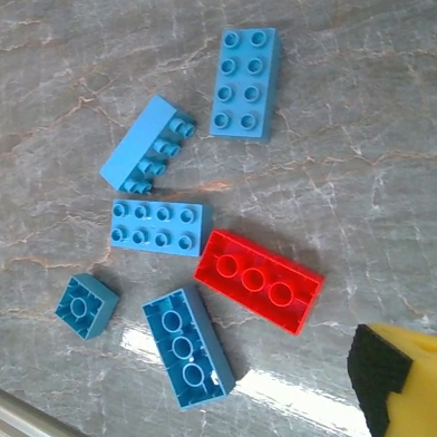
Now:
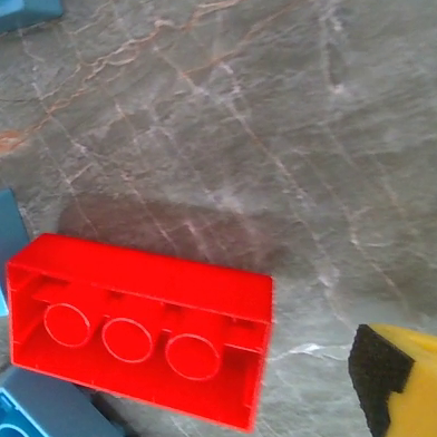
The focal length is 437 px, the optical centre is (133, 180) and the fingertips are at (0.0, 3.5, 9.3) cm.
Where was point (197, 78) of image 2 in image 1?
[318, 185]
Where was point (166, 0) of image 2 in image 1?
[314, 151]
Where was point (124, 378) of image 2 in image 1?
[244, 298]
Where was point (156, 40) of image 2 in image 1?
[305, 165]
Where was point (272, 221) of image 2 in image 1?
[332, 255]
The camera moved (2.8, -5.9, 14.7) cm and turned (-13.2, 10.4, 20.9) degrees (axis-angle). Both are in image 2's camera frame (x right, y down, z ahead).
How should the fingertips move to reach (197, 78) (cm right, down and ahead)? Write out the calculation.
In image 1: (318, 185)
Lens distortion: small
Without the rotation = (318, 185) rotated by (13.2, -10.4, -20.9) degrees = (209, 35)
Shift in y = 35 − 78 = -43 px
Pixels from centre = 35 − 180 = -145 px
Depth = (focal length × move down − pixels from centre × move ahead) ÷ shift = (437 × (-5.9) − (-145) × 14.7) ÷ (-43) = (-2578.3 − (-2131.5)) ÷ (-43) = -446.8 ÷ (-43) = 10.4 cm
Right of the camera = (x − centre x) × depth ÷ focal length = (197 − 133) × 10.4 ÷ 437 = 1.5 cm
Down from the camera = (y − centre y) × depth ÷ focal length = (78 − 180) × 10.4 ÷ 437 = -2.4 cm
Offset = (right, down, depth) − fingertips = (1.5, -2.4, 10.4) − (0.0, 3.5, 9.3) = (1.5, -5.9, 1.1) cm
If I closed now, would that point be between the fingertips? no
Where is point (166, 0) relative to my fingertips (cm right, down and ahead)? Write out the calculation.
In image 1: (314, 151)
Lens distortion: small
Without the rotation = (314, 151) rotated by (13.2, -10.4, -20.9) degrees = (195, 3)
Shift in x = 195 − 166 = 29 px
Pixels from centre = 195 − 133 = 62 px
Depth = (focal length × move right − pixels from centre × move ahead) ÷ shift = (437 × 2.8 − 62 × 14.7) ÷ 29 = (1223.6 − 911.4) ÷ 29 = 312.2 ÷ 29 = 10.8 cm
Right of the camera = (x − centre x) × depth ÷ focal length = (166 − 133) × 10.8 ÷ 437 = 0.8 cm
Down from the camera = (y − centre y) × depth ÷ focal length = (0 − 180) × 10.8 ÷ 437 = -4.4 cm
Offset = (right, down, depth) − fingertips = (0.8, -4.4, 10.8) − (0.0, 3.5, 9.3) = (0.8, -7.9, 1.5) cm
If I closed now, would that point be between the fingertips? no
